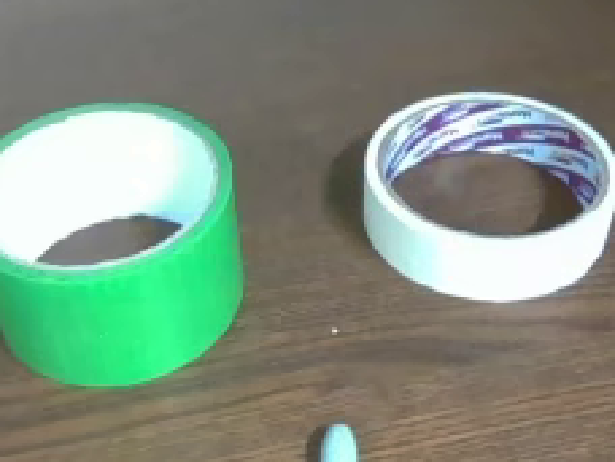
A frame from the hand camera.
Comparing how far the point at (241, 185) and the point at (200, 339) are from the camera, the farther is the point at (241, 185).
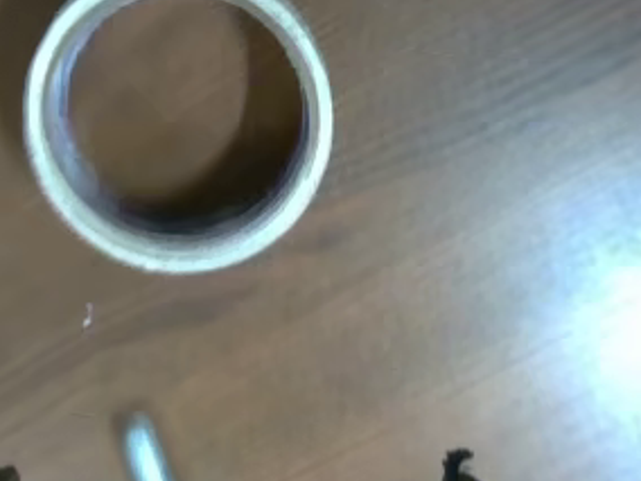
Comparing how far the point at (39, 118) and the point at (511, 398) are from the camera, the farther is the point at (511, 398).
